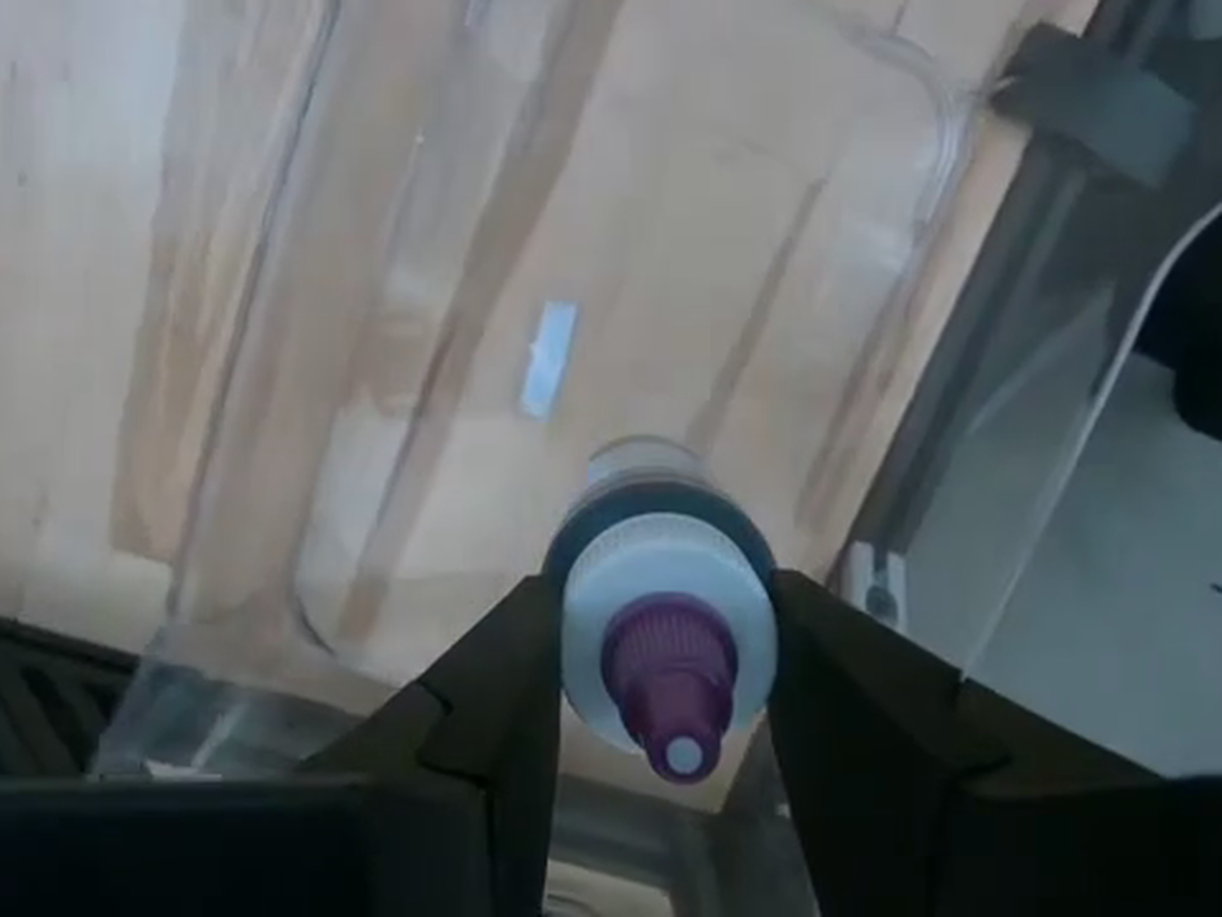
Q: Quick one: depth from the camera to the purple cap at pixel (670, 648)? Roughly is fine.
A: 9 cm.
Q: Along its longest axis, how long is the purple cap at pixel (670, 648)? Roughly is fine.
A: 2 cm.
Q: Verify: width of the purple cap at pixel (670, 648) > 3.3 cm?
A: No.
